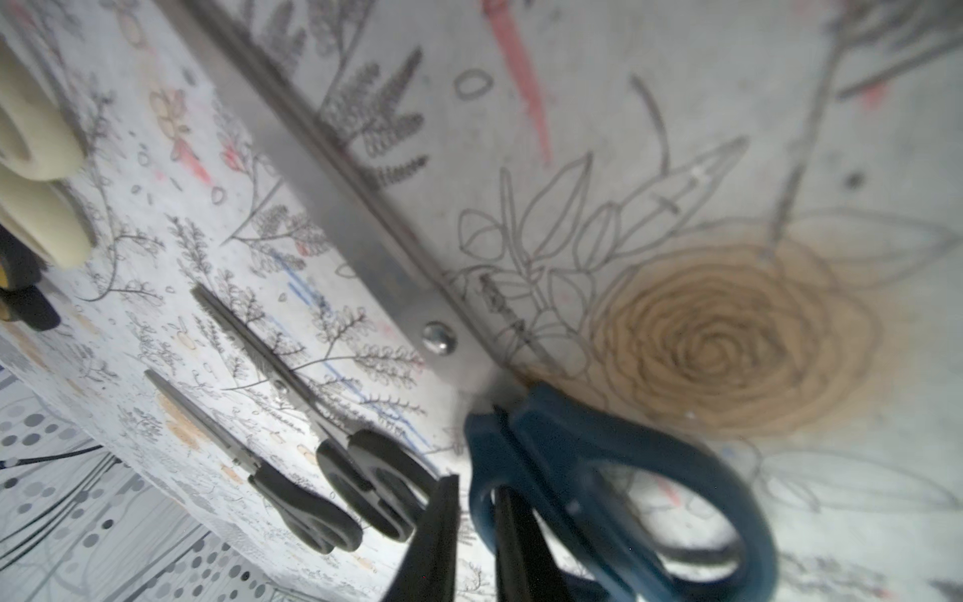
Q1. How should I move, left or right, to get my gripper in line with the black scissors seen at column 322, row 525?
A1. left

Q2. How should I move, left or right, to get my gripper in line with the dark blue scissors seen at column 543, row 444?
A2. right

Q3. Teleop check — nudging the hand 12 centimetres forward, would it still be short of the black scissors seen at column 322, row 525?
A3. nope

